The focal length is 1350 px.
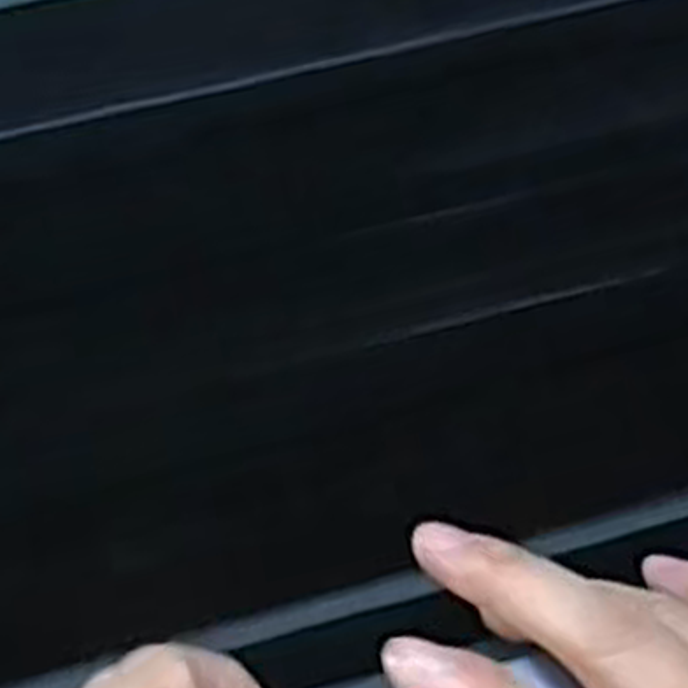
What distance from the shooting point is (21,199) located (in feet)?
0.953

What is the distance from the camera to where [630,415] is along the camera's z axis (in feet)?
1.052

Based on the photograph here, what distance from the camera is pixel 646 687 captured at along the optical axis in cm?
27.3

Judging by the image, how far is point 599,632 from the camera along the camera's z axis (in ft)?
0.914

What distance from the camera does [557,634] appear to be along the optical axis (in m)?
0.280
